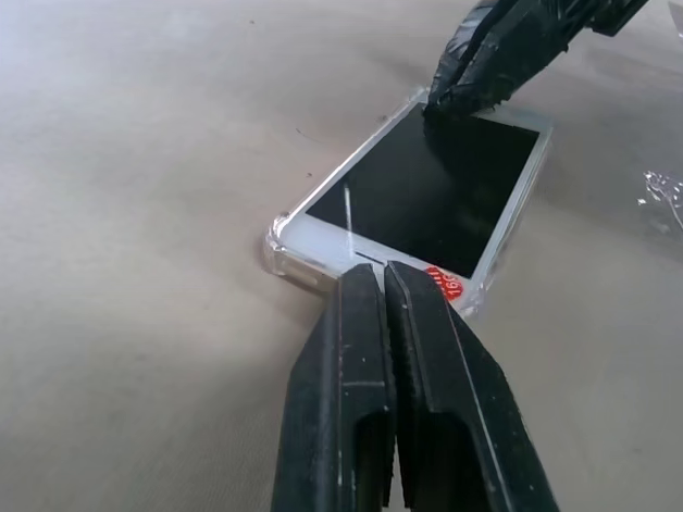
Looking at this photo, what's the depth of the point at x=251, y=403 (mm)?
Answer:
91 mm
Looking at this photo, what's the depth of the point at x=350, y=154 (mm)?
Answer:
155 mm
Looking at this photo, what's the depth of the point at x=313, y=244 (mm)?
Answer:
118 mm
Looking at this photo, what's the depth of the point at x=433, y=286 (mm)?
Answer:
83 mm
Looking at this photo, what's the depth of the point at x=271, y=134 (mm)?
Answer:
156 mm
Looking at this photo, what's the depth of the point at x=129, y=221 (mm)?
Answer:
120 mm
